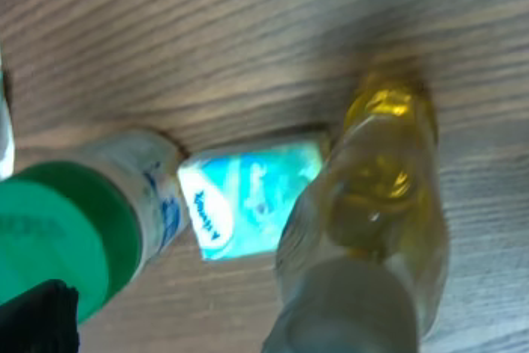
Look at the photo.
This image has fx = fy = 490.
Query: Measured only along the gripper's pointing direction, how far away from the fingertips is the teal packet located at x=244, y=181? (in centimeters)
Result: 12.9
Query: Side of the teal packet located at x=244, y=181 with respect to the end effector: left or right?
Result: left
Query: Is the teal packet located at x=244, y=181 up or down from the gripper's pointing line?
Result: down
